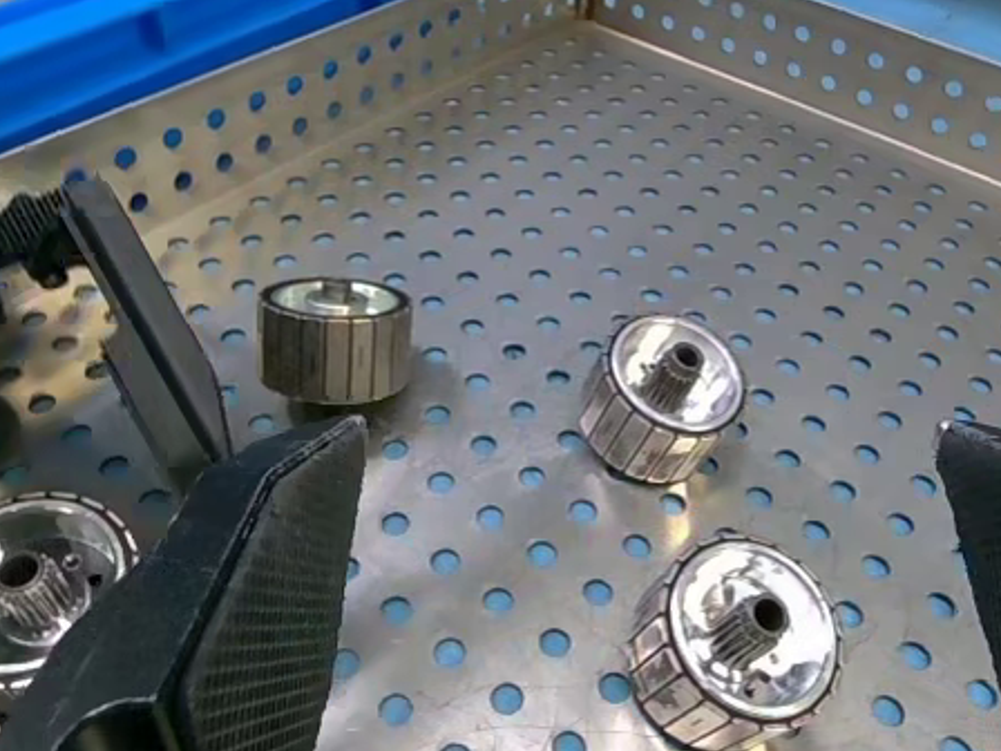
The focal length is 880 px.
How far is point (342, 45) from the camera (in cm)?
28.3
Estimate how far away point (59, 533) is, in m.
0.167
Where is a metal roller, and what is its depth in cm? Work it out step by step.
Position in the image: (334, 336)
Edges: (262, 340), (410, 340)
Size in the image = 410 - 262 = 148 px
Physical size: about 3.4 cm
Depth = focal length * physical size / size in the image = 880 * 3.4 / 148 = 20.2 cm
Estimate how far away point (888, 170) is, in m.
0.316
